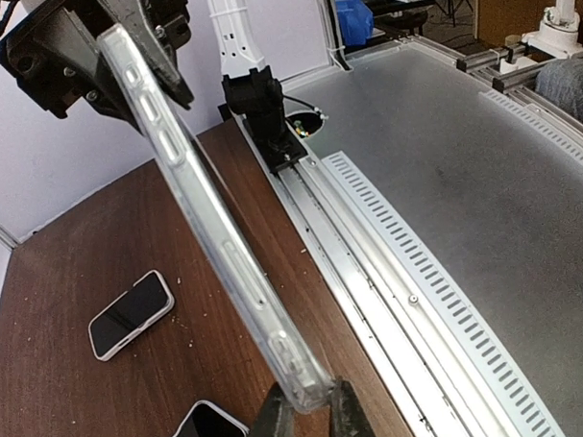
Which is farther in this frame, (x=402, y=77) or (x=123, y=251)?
(x=402, y=77)

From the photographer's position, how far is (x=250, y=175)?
0.547 metres

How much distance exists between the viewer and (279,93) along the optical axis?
495 mm

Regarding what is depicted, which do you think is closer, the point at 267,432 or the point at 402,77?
the point at 267,432

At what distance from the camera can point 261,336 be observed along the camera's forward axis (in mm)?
76

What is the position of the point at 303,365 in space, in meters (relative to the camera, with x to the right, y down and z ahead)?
(0.003, 0.037, 0.076)

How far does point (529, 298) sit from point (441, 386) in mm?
146

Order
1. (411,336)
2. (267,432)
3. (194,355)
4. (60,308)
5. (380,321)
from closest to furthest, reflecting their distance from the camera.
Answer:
1. (267,432)
2. (411,336)
3. (380,321)
4. (194,355)
5. (60,308)

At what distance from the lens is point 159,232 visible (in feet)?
1.690

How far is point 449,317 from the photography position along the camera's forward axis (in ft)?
1.013

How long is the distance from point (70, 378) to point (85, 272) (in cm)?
20.2

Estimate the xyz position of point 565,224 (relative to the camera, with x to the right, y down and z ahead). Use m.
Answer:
(0.367, 0.005, 0.327)

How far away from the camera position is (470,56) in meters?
0.605

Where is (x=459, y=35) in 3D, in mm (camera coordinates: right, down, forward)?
(1587, -1782, 2478)

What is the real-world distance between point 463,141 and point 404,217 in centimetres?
19.3

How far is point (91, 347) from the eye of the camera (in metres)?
0.400

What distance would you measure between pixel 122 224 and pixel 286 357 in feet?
1.915

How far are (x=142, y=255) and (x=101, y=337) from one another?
0.151 m

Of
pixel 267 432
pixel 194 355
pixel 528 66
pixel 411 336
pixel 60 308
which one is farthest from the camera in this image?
pixel 528 66

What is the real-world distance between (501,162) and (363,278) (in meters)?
0.291

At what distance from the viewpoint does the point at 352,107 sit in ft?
1.979

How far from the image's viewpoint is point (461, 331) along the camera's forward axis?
29.4 cm

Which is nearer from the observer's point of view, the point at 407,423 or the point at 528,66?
the point at 407,423
